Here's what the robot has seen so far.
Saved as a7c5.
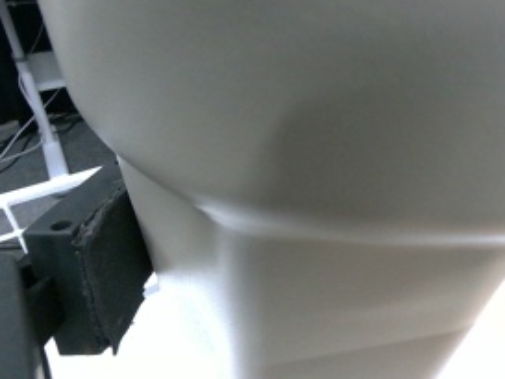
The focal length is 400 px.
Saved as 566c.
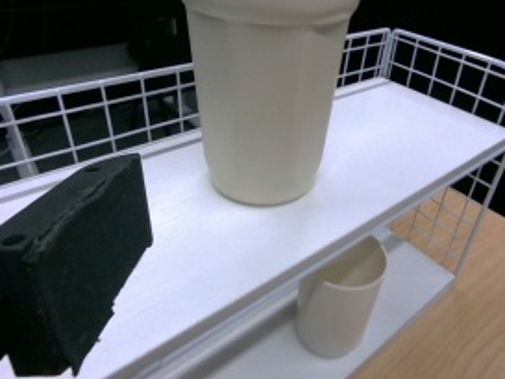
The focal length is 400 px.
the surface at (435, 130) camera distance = 31 centimetres.
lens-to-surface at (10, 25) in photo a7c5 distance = 147 centimetres.
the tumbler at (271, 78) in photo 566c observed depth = 18 centimetres.
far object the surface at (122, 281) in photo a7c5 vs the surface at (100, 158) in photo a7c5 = The surface at (100, 158) in photo a7c5.
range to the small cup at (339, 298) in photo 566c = 29 centimetres.
